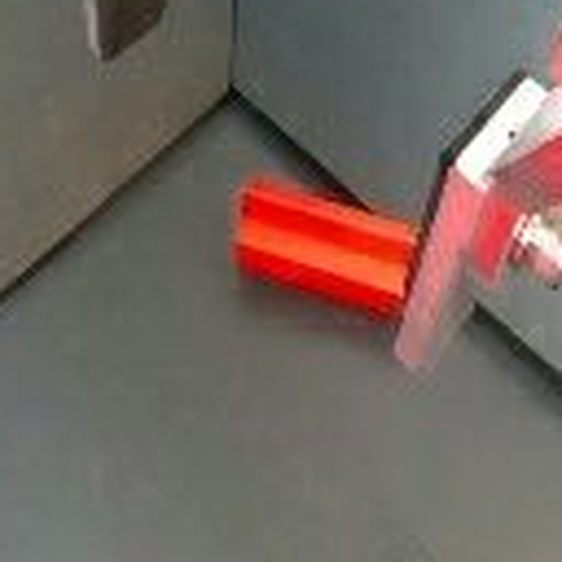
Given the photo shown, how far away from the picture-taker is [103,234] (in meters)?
0.362

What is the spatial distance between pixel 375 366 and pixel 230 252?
8.7 centimetres

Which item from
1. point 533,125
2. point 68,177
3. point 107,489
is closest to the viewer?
point 533,125

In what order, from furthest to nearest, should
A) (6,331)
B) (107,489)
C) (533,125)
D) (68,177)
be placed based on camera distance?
1. (68,177)
2. (6,331)
3. (107,489)
4. (533,125)

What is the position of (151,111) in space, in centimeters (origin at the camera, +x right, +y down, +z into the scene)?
(-7.2, -7.0, 37.8)

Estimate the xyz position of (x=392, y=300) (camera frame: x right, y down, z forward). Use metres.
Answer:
(0.053, 0.007, 0.336)

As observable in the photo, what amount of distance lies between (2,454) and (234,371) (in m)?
0.111

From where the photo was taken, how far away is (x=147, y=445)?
0.308 meters

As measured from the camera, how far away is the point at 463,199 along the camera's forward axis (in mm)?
110

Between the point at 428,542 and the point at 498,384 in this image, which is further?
the point at 498,384

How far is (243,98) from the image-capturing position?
1.371 ft

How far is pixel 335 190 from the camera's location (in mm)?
389

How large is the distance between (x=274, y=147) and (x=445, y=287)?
28.8 centimetres

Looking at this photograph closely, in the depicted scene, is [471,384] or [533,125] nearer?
[533,125]

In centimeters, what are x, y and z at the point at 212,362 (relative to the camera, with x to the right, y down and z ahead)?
(-3.3, 2.9, 33.1)

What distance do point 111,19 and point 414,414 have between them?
217 millimetres

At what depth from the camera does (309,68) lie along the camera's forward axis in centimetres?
38.7

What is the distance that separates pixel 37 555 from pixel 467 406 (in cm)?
20.1

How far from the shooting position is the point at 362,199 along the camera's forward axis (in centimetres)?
37.2

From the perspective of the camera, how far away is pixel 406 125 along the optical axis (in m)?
0.363

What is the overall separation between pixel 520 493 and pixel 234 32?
0.245 meters

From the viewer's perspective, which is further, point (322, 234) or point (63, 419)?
point (322, 234)

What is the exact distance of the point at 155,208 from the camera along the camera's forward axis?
0.374 meters
